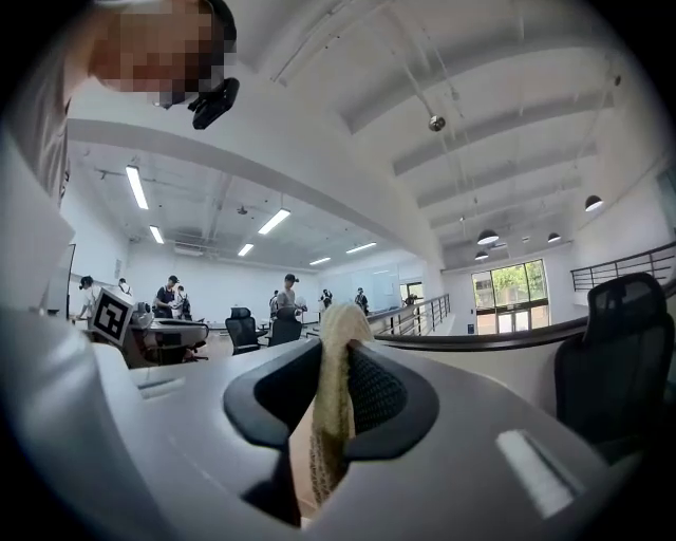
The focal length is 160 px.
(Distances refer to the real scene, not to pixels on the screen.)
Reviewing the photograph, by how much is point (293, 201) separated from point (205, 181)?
1.992m

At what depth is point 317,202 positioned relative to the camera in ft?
4.907

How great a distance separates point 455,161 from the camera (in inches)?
102.24

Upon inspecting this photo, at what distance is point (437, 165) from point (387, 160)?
3.846 ft

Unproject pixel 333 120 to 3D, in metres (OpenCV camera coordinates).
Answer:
(-0.052, -2.018, 1.773)

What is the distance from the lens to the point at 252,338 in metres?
2.125

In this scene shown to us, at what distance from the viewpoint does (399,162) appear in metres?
2.916

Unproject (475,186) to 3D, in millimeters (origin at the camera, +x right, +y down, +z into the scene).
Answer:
(3522, -2011, 3039)

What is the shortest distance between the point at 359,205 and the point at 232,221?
158.33 inches

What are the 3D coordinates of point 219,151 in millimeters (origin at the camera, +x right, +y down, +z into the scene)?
(-764, -741, 762)

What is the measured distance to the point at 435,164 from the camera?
109.52 inches

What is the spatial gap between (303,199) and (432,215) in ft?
15.534

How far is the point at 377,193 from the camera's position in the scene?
7.368 ft

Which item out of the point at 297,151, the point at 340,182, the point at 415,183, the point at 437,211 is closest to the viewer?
the point at 297,151

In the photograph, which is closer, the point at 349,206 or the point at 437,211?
the point at 349,206

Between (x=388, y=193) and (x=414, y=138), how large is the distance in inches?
48.03

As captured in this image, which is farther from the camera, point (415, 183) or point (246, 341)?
point (415, 183)

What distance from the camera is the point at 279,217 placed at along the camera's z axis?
2.929m

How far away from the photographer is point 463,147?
2095 millimetres

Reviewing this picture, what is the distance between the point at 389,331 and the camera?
6.824ft

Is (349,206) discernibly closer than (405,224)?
Yes

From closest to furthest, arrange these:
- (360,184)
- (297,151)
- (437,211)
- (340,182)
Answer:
(297,151)
(340,182)
(360,184)
(437,211)

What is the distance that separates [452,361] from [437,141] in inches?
140.97
